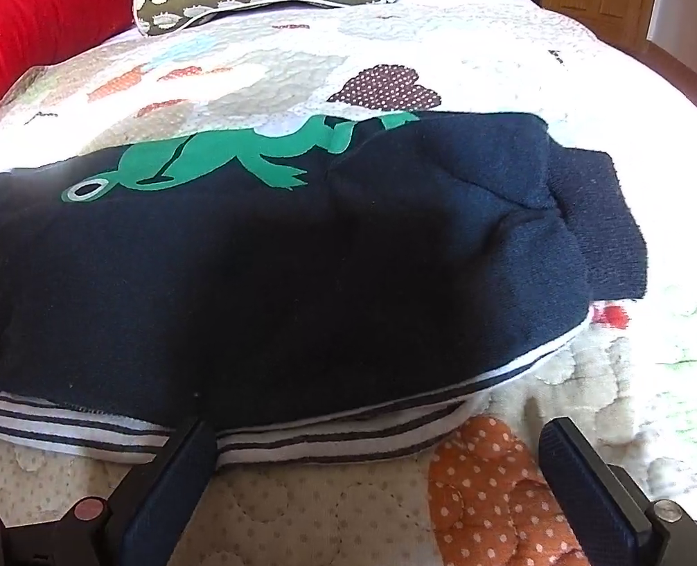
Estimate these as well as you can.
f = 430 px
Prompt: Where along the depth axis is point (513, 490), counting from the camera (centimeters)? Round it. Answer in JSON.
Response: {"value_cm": 10}

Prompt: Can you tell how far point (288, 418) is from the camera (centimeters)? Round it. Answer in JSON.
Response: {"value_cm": 11}

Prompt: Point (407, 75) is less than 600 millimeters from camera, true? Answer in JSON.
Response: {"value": true}

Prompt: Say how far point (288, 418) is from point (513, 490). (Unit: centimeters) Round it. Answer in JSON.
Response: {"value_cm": 6}

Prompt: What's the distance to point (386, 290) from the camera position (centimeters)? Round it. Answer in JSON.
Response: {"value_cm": 13}

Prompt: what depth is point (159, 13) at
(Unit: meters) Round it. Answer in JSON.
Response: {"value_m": 0.50}

